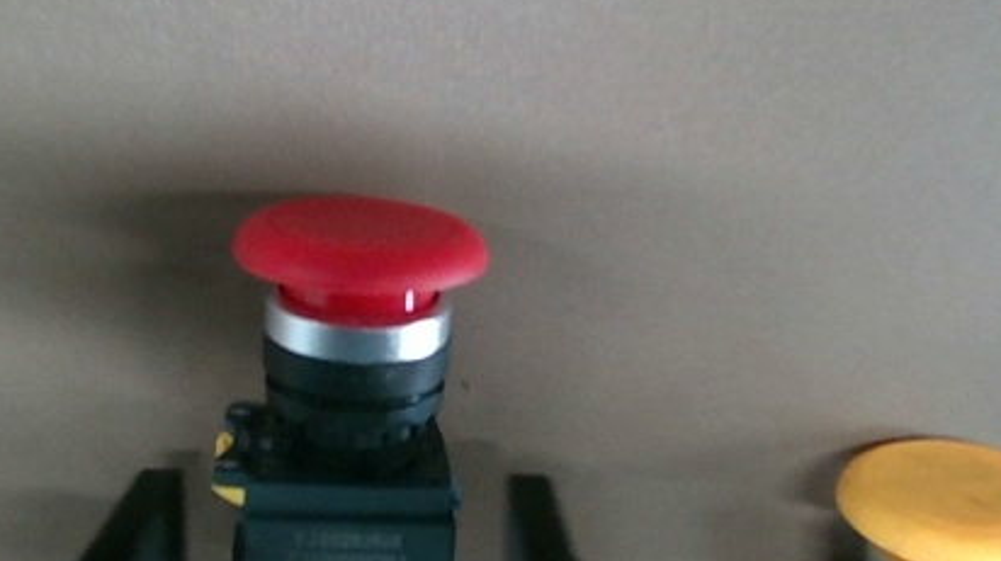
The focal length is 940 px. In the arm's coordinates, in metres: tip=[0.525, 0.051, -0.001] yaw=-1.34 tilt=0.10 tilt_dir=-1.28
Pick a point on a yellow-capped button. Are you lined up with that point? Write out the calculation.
Yellow-capped button: at (965, 508)
Spot straight below the gripper: (349, 525)
Offset right in the picture ≈ 0.105 m
Offset up in the picture ≈ 0.004 m
Picture right, in the arm's axes = (cos(yaw), sin(yaw)) = (cos(-1.34), sin(-1.34)) = (0.229, -0.973)
Picture up, in the arm's axes = (-sin(yaw), cos(yaw)) = (0.973, 0.229)
Move = offset right · picture right + offset up · picture up = 0.105 · (0.229, -0.973) + 0.004 · (0.973, 0.229) = (0.028, -0.101) m
New position = tip + move = (0.525, 0.051) + (0.028, -0.101) = (0.553, -0.050) m
Length of the move = √(0.028² + (-0.101)²) = 0.105 m
Lined up (within 0.02 m)? 0.105 ≥ 0.02, so no
